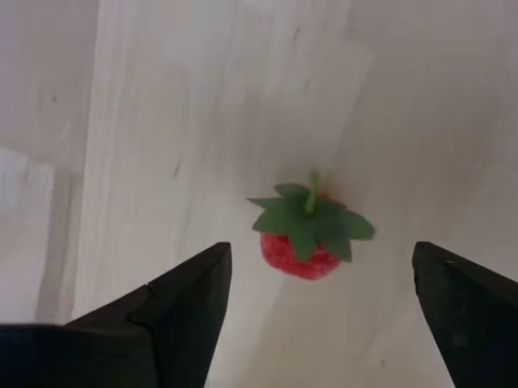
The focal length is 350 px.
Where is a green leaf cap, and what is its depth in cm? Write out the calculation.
Location: (303, 250)
Edges: (277, 193), (348, 261)
Span in the image = √((348 - 277)² + (261 - 193)²) = 98 px
Actual span ≈ 3.7 cm
Depth = focal length × actual span / span in the image = 350 × 3.7 / 98 = 13.2 cm
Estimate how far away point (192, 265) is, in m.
0.090
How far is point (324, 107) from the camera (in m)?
0.121
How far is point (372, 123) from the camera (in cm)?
12.1
